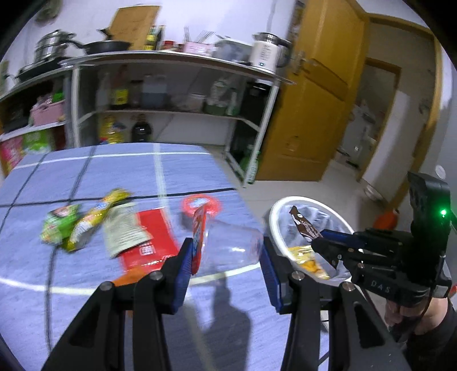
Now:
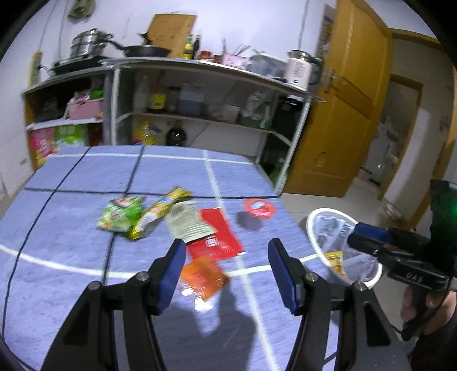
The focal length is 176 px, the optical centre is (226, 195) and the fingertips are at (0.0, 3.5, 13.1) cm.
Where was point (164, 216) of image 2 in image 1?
[101, 223]
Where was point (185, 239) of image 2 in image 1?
[118, 248]
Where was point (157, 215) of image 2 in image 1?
[90, 223]
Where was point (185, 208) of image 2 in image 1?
[122, 212]
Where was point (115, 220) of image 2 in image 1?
[51, 233]
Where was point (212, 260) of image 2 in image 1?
[146, 271]
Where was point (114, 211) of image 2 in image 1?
[51, 223]
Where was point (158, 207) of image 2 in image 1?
[91, 215]
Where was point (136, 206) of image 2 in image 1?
[73, 214]
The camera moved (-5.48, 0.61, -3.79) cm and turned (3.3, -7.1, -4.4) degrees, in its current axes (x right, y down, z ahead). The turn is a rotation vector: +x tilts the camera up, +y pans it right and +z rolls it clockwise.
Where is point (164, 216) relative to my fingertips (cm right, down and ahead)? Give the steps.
Match in image 1: (101, 223)
Lens distortion: too large to triangulate
Estimated depth ~ 25.1 cm
Right of the camera ~ -9.2 cm
Down from the camera ~ 3.1 cm
From the fingertips = (right, down, depth) - fingertips = (-9.2, 3.1, 25.1) - (0.0, 3.5, 13.1) = (-9.2, -0.4, 12.0) cm
Would closing now pinch that exact spot? no
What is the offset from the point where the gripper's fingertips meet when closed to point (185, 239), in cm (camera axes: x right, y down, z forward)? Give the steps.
Match in image 1: (118, 248)
Lens distortion: too large to triangulate
Estimated depth ~ 21.3 cm
Right of the camera ~ -5.1 cm
Down from the camera ~ 5.5 cm
From the fingertips = (right, down, depth) - fingertips = (-5.1, 5.5, 21.3) - (0.0, 3.5, 13.1) = (-5.1, 2.0, 8.2) cm
Would closing now pinch that exact spot? no
